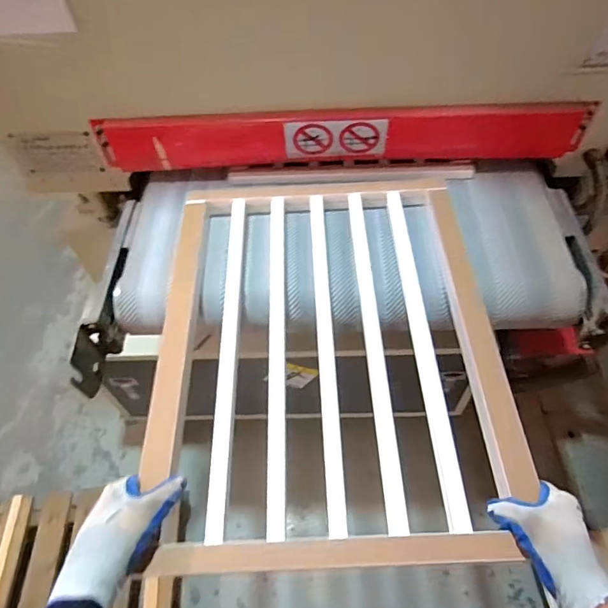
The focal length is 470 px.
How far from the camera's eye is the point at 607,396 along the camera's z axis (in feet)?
4.84

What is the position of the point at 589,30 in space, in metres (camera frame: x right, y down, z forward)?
(0.470, -0.450, 0.770)

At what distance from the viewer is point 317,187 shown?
0.91 m

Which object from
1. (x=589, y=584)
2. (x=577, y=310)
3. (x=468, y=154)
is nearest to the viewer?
(x=589, y=584)

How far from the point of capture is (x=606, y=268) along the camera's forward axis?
1.07 meters

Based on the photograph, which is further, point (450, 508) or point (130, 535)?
point (450, 508)

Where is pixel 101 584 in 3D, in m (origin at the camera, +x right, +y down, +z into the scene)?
(-0.193, 0.268, 0.447)

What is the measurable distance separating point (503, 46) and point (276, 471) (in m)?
0.85

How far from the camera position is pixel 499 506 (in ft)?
1.72

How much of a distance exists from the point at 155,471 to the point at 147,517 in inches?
3.14

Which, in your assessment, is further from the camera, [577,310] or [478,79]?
[478,79]

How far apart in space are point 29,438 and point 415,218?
1626 millimetres

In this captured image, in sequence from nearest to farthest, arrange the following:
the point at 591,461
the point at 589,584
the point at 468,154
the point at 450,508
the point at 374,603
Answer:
1. the point at 589,584
2. the point at 450,508
3. the point at 468,154
4. the point at 374,603
5. the point at 591,461

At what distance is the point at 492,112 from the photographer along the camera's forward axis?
2.937 feet

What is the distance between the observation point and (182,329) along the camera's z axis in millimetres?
684

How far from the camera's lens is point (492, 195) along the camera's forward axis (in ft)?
2.91

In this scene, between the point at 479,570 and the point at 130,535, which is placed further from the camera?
the point at 479,570

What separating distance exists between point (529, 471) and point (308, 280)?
42.0cm

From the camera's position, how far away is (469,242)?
0.84 metres

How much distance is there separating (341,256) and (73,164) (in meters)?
0.59

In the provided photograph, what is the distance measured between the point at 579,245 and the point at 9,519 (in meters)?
1.68

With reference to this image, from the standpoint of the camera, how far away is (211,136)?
91.6cm

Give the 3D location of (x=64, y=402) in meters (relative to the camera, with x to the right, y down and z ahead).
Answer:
(-0.863, 0.355, 1.689)
